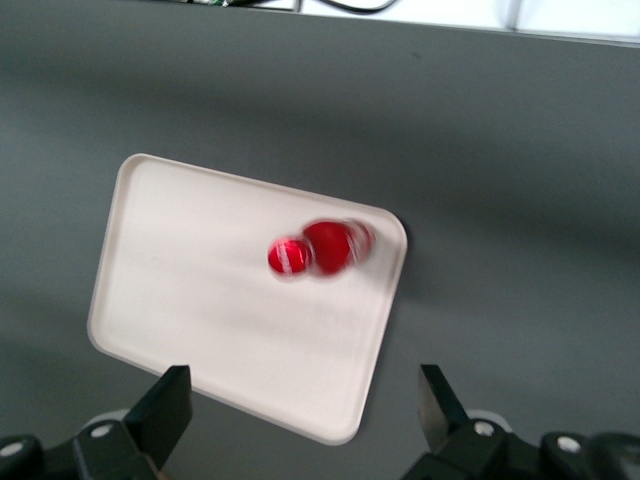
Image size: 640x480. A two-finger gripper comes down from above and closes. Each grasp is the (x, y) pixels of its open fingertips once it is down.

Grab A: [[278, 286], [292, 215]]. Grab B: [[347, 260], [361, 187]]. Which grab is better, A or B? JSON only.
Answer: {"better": "A", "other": "finger_hits_object"}

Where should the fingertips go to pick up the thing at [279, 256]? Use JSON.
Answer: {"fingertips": [[309, 220], [317, 284]]}

